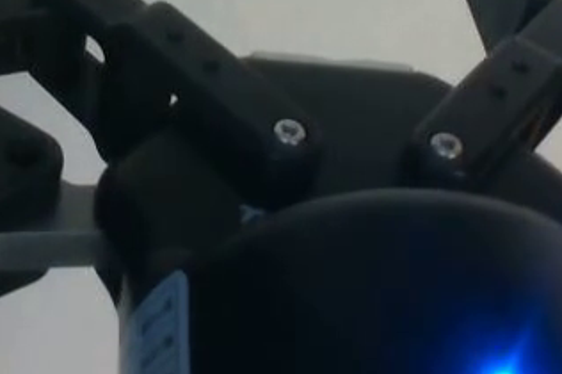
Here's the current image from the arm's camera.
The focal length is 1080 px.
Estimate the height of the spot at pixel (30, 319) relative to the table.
About 0.0 inches.
